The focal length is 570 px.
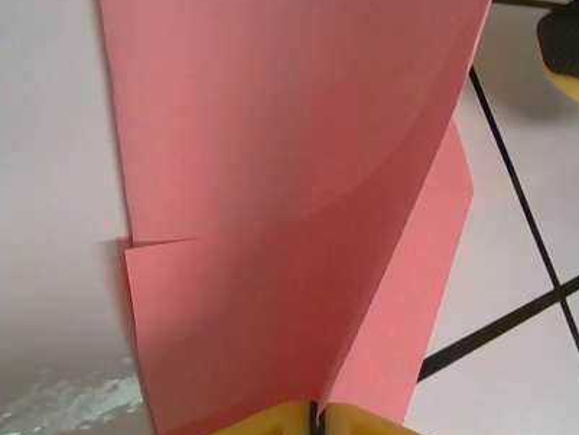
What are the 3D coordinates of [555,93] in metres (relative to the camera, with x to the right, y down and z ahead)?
(0.096, -0.045, 0.202)

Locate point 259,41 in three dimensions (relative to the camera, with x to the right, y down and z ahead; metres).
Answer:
(-0.007, -0.040, 0.131)

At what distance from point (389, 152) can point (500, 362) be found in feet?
0.197

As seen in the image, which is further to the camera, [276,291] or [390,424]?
[276,291]

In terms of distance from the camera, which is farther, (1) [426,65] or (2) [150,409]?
(1) [426,65]

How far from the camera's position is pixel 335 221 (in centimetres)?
12.6

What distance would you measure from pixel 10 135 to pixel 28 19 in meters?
0.023

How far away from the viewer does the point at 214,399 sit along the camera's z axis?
0.098m

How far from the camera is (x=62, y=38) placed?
104 mm

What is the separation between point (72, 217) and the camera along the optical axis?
0.095 meters

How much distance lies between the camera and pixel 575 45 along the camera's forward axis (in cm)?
13.0

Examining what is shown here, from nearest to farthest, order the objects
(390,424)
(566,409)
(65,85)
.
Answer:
1. (390,424)
2. (65,85)
3. (566,409)

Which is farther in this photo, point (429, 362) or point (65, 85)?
point (429, 362)

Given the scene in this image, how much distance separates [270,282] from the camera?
4.42 inches

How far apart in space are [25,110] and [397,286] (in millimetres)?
83

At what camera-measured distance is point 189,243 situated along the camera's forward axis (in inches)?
4.15

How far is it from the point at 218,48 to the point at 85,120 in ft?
0.119

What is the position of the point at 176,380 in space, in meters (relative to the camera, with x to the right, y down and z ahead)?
(-0.019, 0.027, 0.096)

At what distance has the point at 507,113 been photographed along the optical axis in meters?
0.180

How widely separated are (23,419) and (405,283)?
82mm

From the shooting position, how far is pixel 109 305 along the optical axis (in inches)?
3.69

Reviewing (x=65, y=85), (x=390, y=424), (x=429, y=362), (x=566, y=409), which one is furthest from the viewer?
(x=566, y=409)

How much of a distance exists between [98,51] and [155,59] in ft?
0.036
